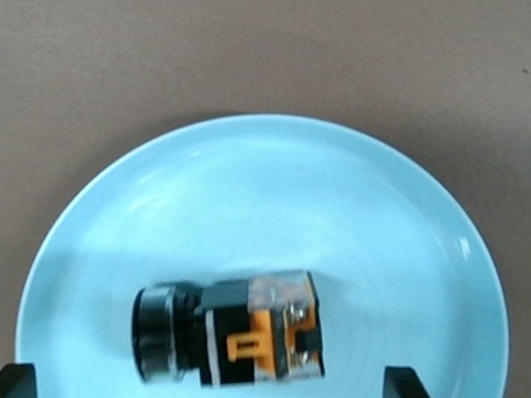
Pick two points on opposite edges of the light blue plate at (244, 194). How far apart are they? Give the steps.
Actual size ≈ 18.3 cm
Edge pixels: (18, 324), (506, 324)
Apparent size = 506 − 18 = 488 px
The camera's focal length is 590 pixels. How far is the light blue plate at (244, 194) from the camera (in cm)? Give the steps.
Distance = focal length × actual size ÷ apparent size = 590 × 18.3 ÷ 488 = 22.1 cm
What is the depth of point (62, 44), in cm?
22.2
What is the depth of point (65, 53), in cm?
22.2
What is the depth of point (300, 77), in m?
0.226
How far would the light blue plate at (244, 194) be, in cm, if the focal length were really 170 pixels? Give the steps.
Distance = focal length × actual size ÷ apparent size = 170 × 18.3 ÷ 488 = 6.4 cm
